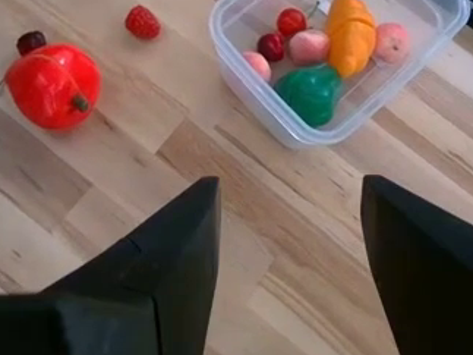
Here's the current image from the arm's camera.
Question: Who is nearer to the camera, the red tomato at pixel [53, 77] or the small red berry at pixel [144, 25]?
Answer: red tomato

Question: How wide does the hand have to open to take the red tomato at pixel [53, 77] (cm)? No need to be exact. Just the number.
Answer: 6

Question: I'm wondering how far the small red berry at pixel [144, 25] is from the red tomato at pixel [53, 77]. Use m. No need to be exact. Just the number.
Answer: 0.09

